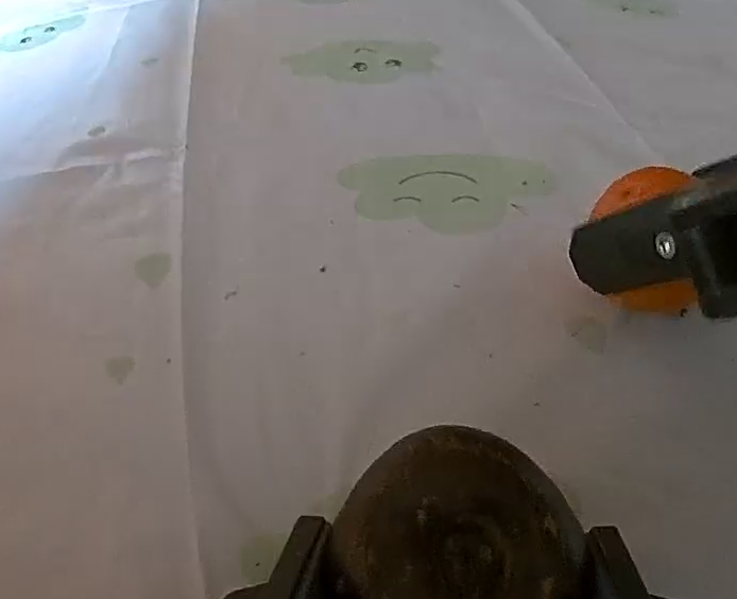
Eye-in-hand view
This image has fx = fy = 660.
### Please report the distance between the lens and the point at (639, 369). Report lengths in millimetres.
156 mm

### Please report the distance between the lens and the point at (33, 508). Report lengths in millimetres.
126 mm

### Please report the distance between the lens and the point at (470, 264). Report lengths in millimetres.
182 mm

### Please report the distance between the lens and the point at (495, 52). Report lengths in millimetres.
284 mm

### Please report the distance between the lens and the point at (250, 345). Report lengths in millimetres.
159 mm

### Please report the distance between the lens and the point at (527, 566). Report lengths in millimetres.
98 mm

